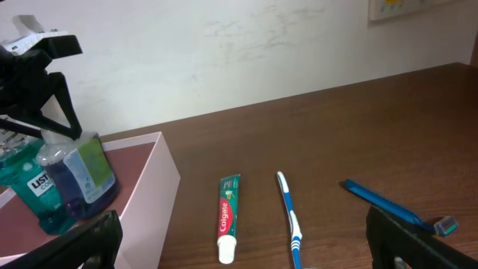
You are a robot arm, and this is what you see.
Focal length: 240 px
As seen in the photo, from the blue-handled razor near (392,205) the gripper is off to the left.
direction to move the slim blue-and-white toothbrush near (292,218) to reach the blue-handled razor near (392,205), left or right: right
